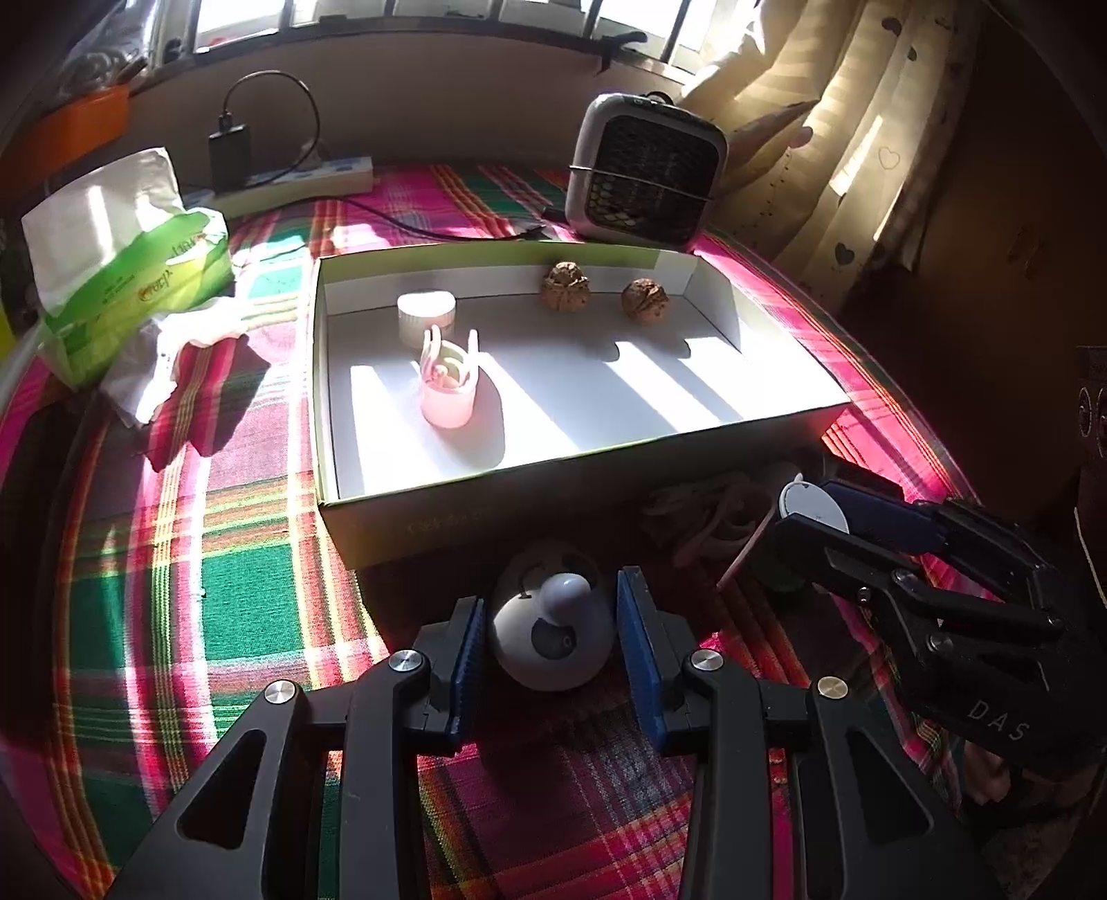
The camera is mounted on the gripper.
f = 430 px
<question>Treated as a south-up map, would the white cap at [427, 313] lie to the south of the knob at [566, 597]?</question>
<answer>yes</answer>
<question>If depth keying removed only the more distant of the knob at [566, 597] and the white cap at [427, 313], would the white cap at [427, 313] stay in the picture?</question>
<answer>no</answer>
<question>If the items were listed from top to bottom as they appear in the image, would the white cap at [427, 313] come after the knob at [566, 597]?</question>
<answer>no</answer>
